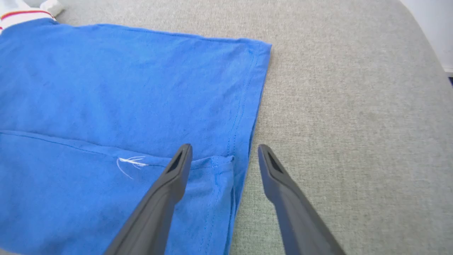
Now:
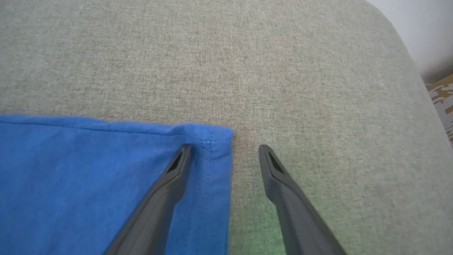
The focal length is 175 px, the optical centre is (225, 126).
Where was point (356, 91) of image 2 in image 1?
[359, 55]
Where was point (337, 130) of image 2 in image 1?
[341, 78]
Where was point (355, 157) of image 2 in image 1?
[354, 95]
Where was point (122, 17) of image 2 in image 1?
[198, 17]
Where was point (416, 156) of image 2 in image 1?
[410, 99]
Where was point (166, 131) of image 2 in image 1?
[229, 74]
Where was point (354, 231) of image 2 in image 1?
[349, 137]
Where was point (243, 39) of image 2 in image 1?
[275, 25]
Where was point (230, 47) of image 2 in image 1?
[266, 30]
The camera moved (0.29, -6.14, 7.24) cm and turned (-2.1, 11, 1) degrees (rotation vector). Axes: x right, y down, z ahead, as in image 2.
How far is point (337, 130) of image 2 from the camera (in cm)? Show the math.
Match in image 1: (341, 78)
Lens distortion: small
Without the rotation = (341, 78) rotated by (2.1, -11, -1) degrees = (298, 75)
Shift in y = 75 - 130 = -55 px
Pixels from centre = 75 - 126 = -51 px
Depth = (focal length * move down - pixels from centre * move ahead) / shift = (175 * (-6.14) - (-51) * 7.24) / (-55) = (-1074.5 - (-369.24)) / (-55) = -705.26 / (-55) = 12.8 cm
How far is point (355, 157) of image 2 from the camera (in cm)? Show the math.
Match in image 1: (354, 95)
Lens distortion: small
Without the rotation = (354, 95) rotated by (2.1, -11, -1) degrees = (308, 90)
Shift in y = 90 - 157 = -67 px
Pixels from centre = 90 - 126 = -36 px
Depth = (focal length * move down - pixels from centre * move ahead) / shift = (175 * (-6.14) - (-36) * 7.24) / (-67) = (-1074.5 - (-260.64)) / (-67) = -813.86 / (-67) = 12.1 cm
